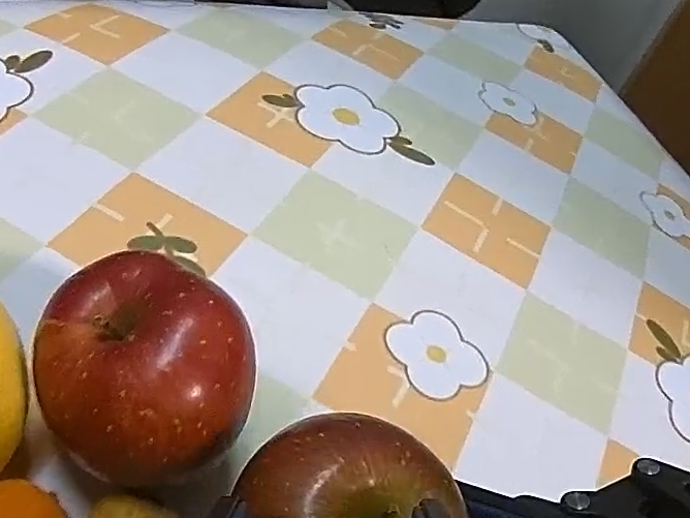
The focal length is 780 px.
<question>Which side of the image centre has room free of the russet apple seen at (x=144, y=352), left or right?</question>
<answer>Right</answer>
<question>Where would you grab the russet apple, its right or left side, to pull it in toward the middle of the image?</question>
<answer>Right</answer>
